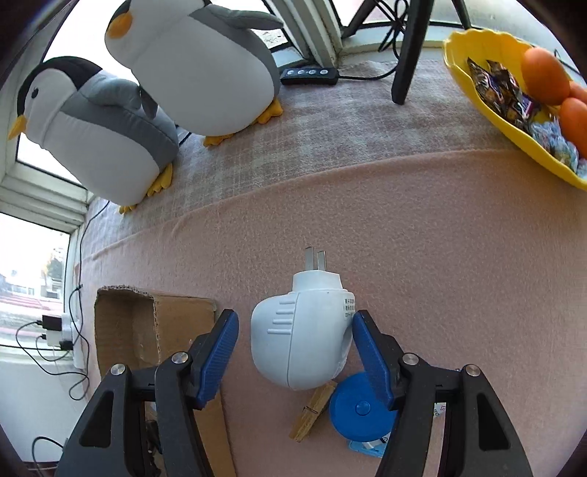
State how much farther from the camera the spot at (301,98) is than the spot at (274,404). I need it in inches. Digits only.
1.9
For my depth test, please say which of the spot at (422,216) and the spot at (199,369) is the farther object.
spot at (422,216)
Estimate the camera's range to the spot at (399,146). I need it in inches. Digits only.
6.1
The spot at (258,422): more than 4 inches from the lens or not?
yes
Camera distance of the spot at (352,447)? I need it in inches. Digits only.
4.8
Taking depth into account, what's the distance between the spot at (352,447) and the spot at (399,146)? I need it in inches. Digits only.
9.5
